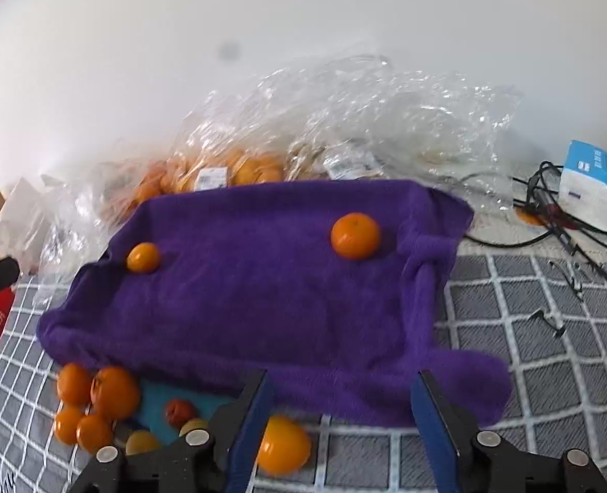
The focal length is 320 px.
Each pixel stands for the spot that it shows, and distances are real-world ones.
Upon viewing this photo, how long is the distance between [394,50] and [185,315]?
1.285ft

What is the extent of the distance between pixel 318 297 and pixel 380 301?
0.048 metres

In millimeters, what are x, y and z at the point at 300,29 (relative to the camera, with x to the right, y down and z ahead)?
(-14, -294, 355)

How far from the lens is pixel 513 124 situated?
0.357m

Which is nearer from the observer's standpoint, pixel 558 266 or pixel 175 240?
pixel 558 266

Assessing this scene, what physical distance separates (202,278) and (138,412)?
5.29 inches

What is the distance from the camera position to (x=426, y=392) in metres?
0.082

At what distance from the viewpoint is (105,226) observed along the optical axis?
36.8 cm

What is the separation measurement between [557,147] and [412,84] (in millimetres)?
260

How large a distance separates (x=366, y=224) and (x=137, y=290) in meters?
0.233

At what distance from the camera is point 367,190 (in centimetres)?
30.1

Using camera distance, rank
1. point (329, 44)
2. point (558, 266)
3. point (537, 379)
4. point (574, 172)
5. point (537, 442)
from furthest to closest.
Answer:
1. point (329, 44)
2. point (574, 172)
3. point (558, 266)
4. point (537, 379)
5. point (537, 442)

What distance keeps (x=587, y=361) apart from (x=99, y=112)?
0.753 m

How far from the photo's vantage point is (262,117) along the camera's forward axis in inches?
15.60

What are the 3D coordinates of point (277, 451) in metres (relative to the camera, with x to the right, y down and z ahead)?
(-0.016, 0.105, 0.141)

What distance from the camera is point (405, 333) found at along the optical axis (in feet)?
0.620

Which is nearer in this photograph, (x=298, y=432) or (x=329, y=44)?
(x=298, y=432)

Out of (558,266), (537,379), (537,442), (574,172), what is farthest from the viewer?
(574,172)

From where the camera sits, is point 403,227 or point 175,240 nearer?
point 403,227

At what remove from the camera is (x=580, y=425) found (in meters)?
0.111

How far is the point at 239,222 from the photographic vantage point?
1.124ft

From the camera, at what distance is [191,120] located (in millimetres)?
406

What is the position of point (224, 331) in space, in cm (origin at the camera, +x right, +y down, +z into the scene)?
(-6.2, 6.4, 23.5)
